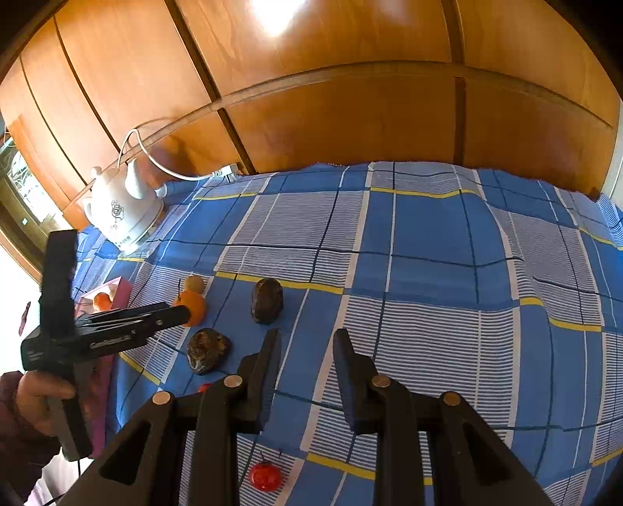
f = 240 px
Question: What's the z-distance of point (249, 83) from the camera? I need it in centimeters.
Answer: About 28.3 cm.

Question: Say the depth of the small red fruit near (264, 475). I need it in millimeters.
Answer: About 127 mm.

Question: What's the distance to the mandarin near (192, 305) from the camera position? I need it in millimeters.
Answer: About 237 mm.

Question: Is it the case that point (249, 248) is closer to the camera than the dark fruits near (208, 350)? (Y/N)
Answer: N.

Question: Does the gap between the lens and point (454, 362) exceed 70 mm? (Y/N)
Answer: Y.

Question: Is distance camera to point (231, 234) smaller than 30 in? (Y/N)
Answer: Y.

